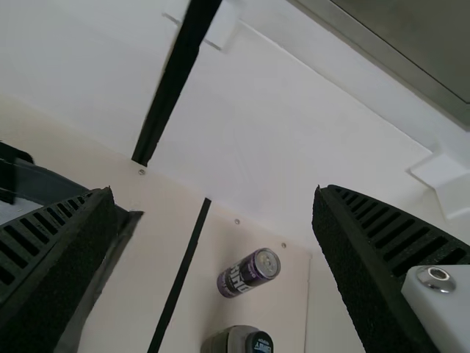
Jaw opening for the can at pixel 260,268?
[A] 0.103 meters
[B] 0.053 meters
=> B
For the log: distance between the can at pixel 260,268 and the black strip at pixel 177,76?
[A] 0.124 meters
[B] 0.210 meters
[C] 0.598 meters
[D] 0.354 meters
=> D
Tell me the distance from the viewpoint to the can at pixel 260,268.
[A] 0.499 meters
[B] 0.315 meters
=> A
